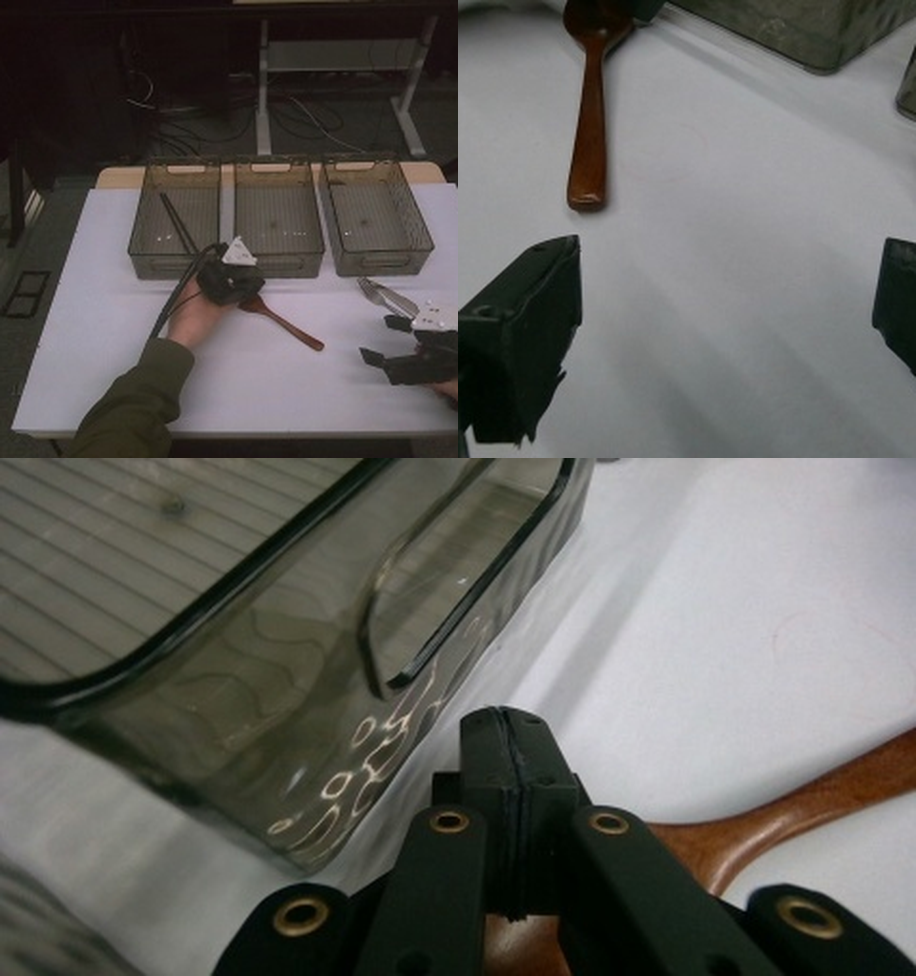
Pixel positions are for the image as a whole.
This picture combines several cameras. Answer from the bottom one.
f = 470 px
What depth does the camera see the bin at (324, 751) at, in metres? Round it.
0.08 m
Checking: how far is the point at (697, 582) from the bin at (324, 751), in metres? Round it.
0.13 m
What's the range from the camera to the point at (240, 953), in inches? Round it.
2 in
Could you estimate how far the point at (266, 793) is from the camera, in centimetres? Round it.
7 cm
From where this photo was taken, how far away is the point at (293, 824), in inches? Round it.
3 in
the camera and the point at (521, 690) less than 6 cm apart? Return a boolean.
false
